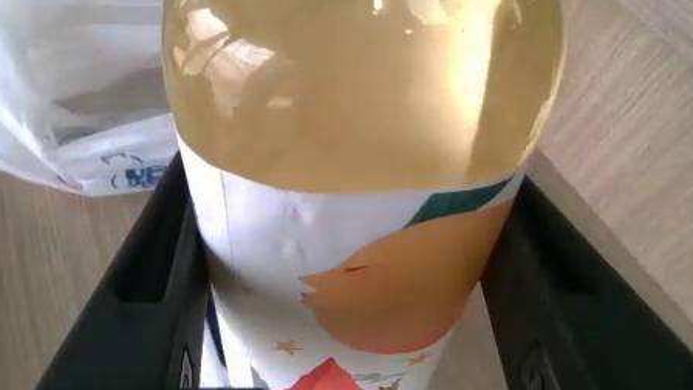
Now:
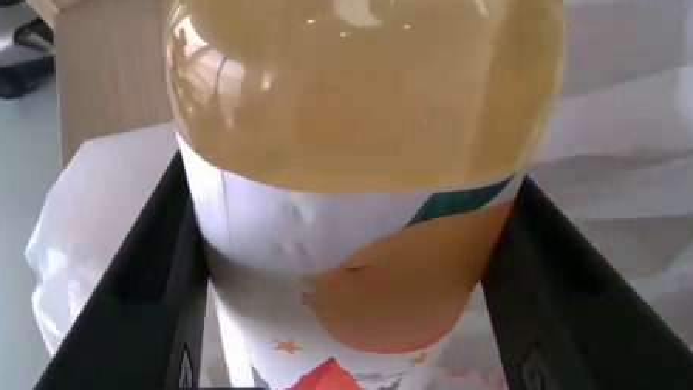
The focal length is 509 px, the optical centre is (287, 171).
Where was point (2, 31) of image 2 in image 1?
out of view
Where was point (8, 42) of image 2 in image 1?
out of view
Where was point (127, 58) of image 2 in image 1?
out of view
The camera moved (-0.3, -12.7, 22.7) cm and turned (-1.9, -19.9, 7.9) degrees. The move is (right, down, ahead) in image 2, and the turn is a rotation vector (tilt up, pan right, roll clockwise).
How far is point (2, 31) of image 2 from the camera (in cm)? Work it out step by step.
Same point in image 1: out of view, so can't triangulate
Estimated depth ≈ 155.4 cm
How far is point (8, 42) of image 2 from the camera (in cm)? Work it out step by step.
Same point in image 1: out of view, so can't triangulate
Estimated depth ≈ 154.3 cm
